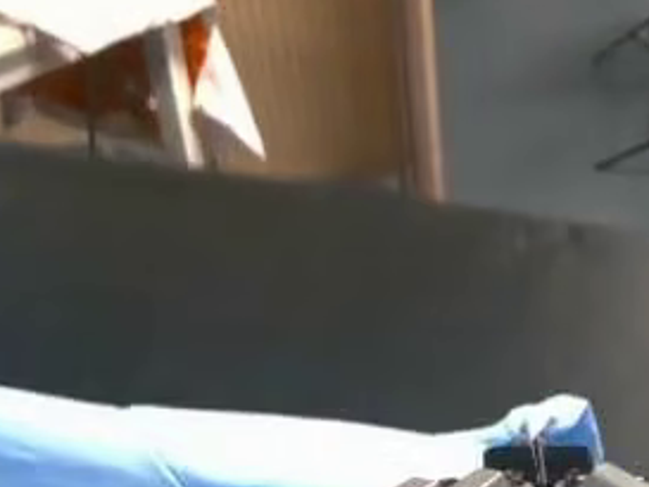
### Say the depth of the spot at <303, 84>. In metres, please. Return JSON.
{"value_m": 2.00}

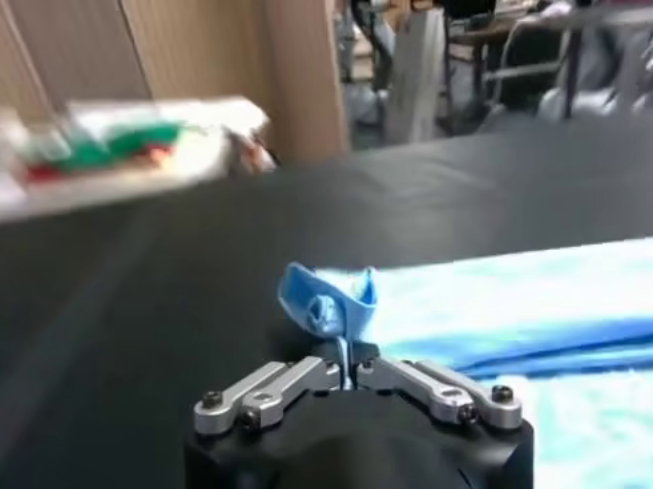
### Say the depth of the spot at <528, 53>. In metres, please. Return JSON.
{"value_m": 3.44}

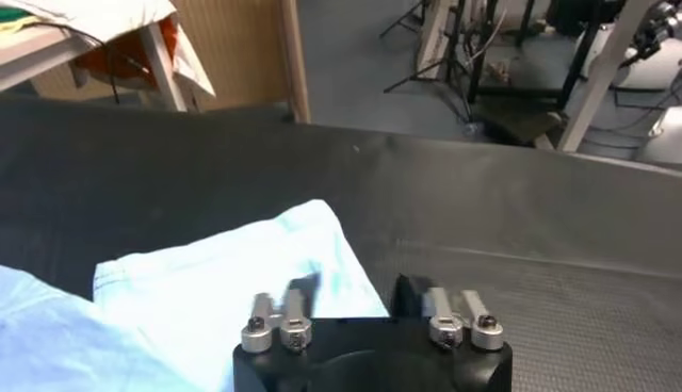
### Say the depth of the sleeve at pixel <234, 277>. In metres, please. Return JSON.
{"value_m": 0.25}

